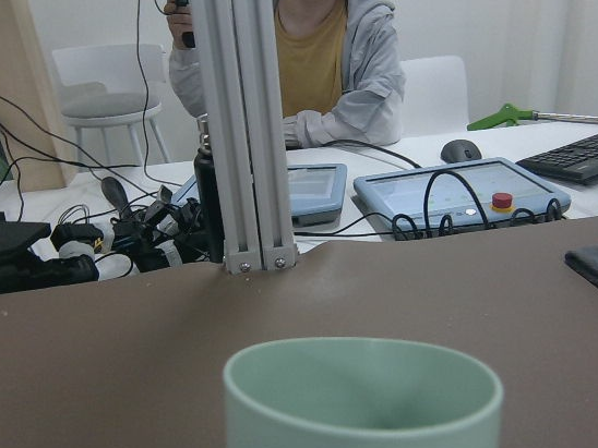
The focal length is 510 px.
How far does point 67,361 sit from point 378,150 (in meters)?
0.860

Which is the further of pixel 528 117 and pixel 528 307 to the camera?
pixel 528 117

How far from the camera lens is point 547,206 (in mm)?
736

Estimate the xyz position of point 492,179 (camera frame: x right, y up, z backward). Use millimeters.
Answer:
(329, 76, -854)

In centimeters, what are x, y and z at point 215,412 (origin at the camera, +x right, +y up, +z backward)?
(-5.3, -12.0, -32.2)

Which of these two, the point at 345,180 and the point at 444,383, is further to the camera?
the point at 345,180

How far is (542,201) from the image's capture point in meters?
0.753

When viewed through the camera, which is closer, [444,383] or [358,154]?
[444,383]

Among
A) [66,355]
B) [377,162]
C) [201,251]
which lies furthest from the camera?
[377,162]

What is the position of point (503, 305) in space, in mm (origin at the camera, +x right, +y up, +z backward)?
(167, -67, -408)

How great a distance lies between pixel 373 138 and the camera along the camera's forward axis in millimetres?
1159

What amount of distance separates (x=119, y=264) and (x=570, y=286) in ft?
1.740

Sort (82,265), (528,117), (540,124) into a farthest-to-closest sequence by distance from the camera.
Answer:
1. (528,117)
2. (540,124)
3. (82,265)

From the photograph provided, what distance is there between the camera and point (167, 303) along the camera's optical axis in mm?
435

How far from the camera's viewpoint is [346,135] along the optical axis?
116.5 cm

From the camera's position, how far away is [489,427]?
0.550ft

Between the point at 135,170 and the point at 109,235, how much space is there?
443mm

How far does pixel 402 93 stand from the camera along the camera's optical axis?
1.161m

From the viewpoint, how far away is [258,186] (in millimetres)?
450

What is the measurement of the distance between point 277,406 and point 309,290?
10.68 inches

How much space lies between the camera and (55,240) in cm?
63.6

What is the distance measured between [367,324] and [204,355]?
0.412 feet

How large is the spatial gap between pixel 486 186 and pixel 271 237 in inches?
19.48
